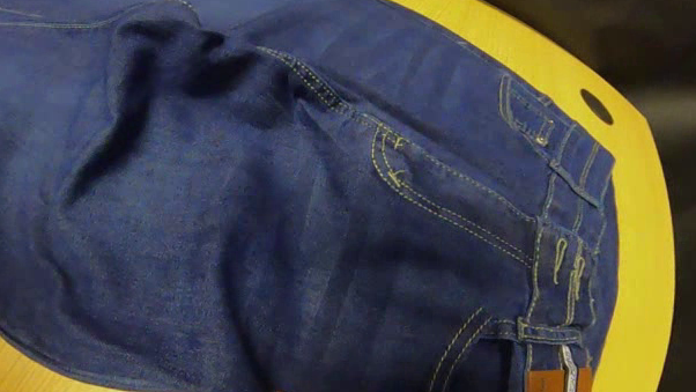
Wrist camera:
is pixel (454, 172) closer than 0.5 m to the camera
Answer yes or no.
yes
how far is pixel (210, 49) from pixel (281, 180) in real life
Roughly 10.7 cm in a straight line.
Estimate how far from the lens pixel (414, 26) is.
I'd say 29.3 cm.
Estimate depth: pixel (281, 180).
18.0 cm, roughly.
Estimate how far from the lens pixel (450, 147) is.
I'd say 22.8 cm.
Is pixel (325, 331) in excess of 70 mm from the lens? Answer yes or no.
yes
